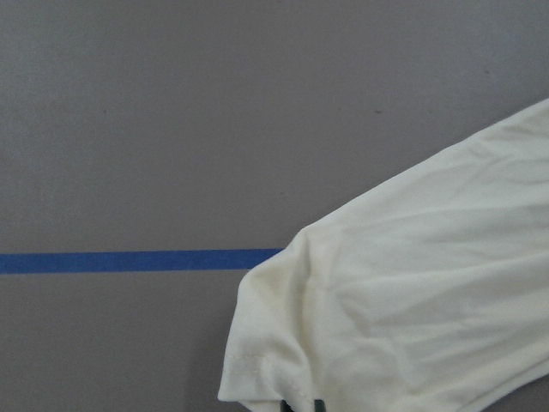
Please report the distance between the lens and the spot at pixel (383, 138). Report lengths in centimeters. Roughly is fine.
About 21 cm.
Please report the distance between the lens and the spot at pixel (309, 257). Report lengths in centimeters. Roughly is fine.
About 19 cm.
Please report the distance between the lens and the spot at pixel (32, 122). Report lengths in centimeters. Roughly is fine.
About 22 cm.
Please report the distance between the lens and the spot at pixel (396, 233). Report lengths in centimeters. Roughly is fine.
About 20 cm.
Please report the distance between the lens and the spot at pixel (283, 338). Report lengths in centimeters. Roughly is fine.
About 17 cm.
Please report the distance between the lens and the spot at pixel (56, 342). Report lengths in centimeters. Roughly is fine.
About 19 cm.
